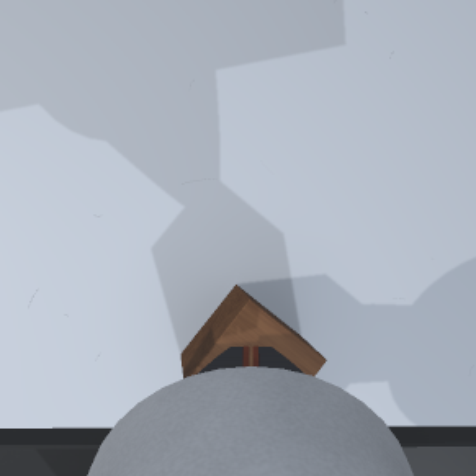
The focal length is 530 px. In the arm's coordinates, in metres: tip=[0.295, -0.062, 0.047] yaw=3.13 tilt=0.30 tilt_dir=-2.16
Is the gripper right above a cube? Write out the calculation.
Cube: at (251, 331)
Where the gripper would land: (246, 351)
Gap right in the image ≈ 0.002 m
Gap up in the image ≈ 0.006 m
Image right, in the arm's axes = (cos(yaw), sin(yaw)) = (cos(3.13), sin(3.13)) = (-1.000, 0.012)
Image up, in the arm's axes = (-sin(yaw), cos(yaw)) = (-0.012, -1.000)
Move = gap right * image right + gap up * image up = 0.002 * (-1.000, 0.012) + 0.006 * (-0.012, -1.000) = (-0.002, -0.006) m
Goal = tip + move = (0.295, -0.062) + (-0.002, -0.006) = (0.293, -0.068) m
Distance to move = sqrt((-0.002)^2 + (-0.006)^2) = 0.006 m
Lined up (within 0.02 m)? 0.006 < 0.02, so yes
